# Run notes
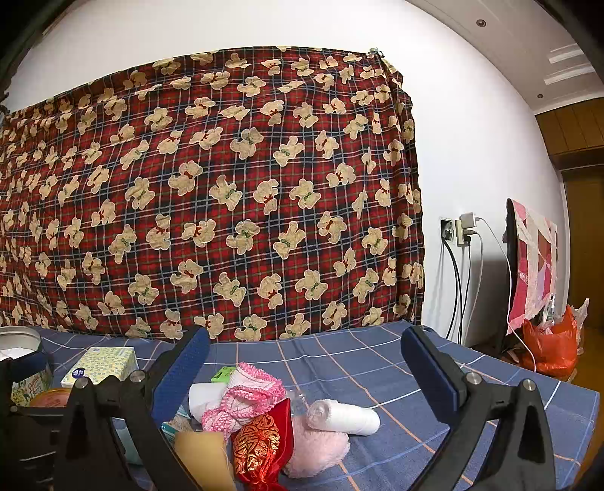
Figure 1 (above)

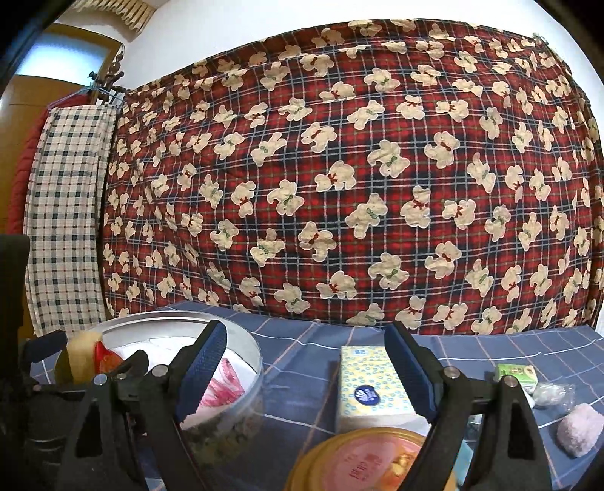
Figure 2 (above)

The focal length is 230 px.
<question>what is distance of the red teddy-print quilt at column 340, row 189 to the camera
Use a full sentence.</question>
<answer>The red teddy-print quilt at column 340, row 189 lies at roughly 40.5 centimetres from the camera.</answer>
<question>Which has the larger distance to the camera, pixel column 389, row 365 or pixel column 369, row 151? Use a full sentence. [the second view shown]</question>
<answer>Between pixel column 389, row 365 and pixel column 369, row 151, the one lying at greater depth is pixel column 369, row 151.</answer>
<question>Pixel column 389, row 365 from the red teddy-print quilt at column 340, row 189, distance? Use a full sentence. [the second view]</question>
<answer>Measured point to point, pixel column 389, row 365 and the red teddy-print quilt at column 340, row 189 are 30.5 centimetres apart.</answer>
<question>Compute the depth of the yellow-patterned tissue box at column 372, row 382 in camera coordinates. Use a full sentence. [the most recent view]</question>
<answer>From the look of it, the yellow-patterned tissue box at column 372, row 382 is 20.1 centimetres from the camera.</answer>
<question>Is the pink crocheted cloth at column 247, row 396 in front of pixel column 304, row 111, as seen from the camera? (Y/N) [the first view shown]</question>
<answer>Y</answer>
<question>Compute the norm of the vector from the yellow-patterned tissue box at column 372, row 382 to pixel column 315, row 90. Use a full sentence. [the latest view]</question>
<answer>The actual distance between the yellow-patterned tissue box at column 372, row 382 and pixel column 315, row 90 is close to 53.9 centimetres.</answer>
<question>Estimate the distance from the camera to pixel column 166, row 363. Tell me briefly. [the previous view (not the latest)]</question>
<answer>Pixel column 166, row 363 is at a depth of 7.2 centimetres.</answer>
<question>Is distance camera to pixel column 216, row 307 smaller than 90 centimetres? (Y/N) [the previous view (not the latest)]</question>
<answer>Y</answer>
